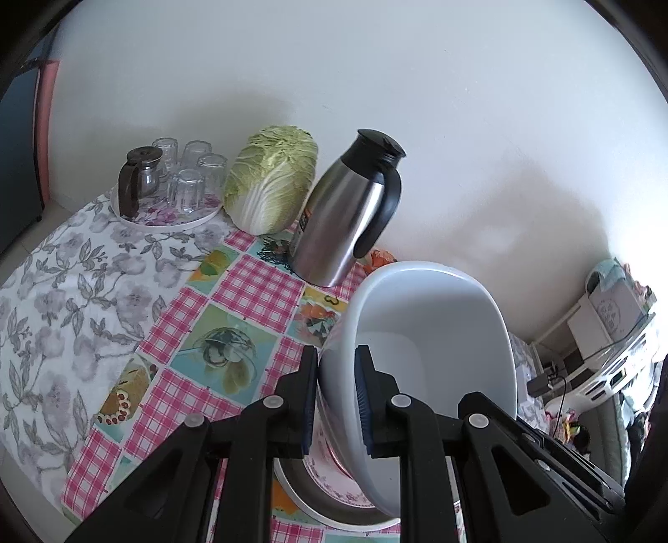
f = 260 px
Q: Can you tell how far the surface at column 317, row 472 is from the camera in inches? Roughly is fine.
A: 9 inches
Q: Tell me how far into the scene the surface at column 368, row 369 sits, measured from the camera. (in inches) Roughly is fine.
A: 4 inches
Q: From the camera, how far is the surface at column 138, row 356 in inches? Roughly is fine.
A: 10 inches
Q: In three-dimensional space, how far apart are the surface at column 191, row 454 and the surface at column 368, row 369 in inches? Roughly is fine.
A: 3 inches
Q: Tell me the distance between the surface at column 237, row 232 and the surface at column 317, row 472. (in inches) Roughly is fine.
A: 17 inches
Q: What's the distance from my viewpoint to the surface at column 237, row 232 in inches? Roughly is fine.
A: 18 inches
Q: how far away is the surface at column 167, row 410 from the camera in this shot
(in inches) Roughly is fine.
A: 9 inches
